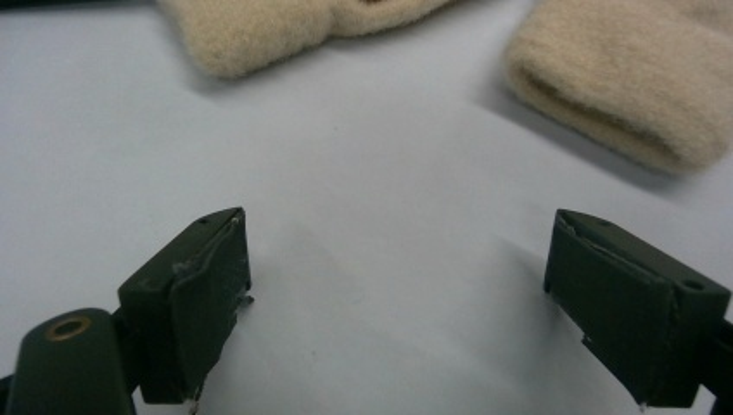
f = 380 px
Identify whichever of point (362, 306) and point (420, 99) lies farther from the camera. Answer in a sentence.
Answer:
Between point (362, 306) and point (420, 99), the more distant from the lens is point (420, 99).
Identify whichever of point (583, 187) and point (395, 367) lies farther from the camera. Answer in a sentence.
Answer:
Between point (583, 187) and point (395, 367), the more distant from the lens is point (583, 187).
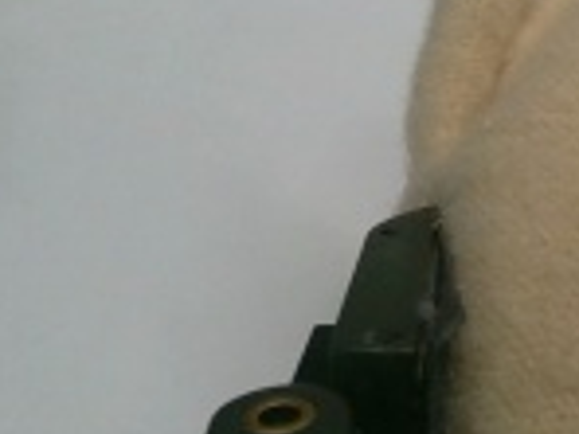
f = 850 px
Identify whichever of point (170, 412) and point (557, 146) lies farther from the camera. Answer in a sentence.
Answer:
Between point (170, 412) and point (557, 146), the more distant from the lens is point (170, 412).
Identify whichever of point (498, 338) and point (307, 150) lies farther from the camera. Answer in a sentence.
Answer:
Between point (498, 338) and point (307, 150), the more distant from the lens is point (307, 150).
